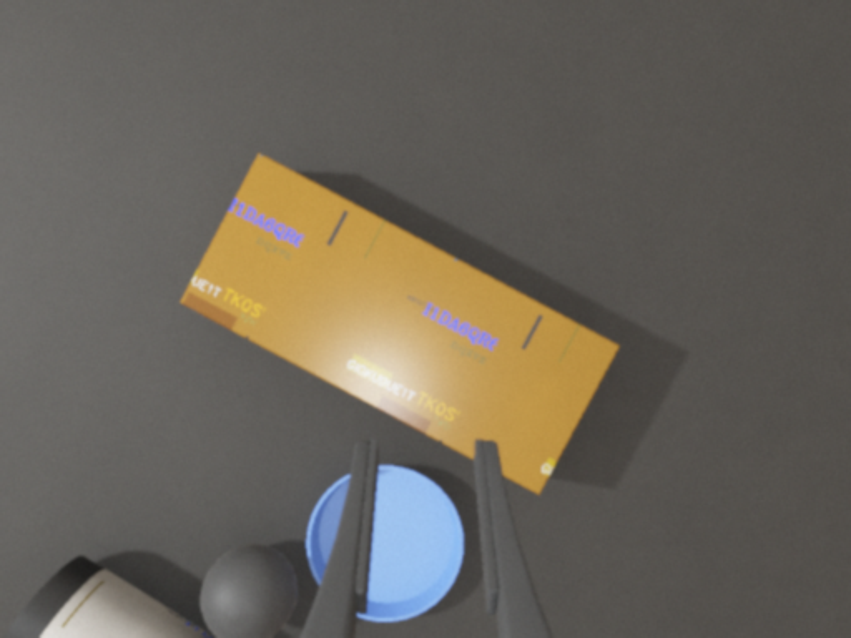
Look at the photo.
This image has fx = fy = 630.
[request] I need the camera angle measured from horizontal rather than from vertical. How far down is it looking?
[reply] about 89 degrees
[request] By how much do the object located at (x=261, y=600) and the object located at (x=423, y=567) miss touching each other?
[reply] about 9 mm
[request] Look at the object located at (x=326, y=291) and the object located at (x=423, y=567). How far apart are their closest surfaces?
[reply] about 26 mm
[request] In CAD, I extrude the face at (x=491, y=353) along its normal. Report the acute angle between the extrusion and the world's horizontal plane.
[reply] about 90 degrees
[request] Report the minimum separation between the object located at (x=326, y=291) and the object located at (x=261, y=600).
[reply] about 100 mm
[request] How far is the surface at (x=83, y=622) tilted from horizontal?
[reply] about 45 degrees
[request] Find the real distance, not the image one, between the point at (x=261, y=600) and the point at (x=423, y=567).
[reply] about 93 mm
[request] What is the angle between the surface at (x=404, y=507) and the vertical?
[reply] about 90 degrees
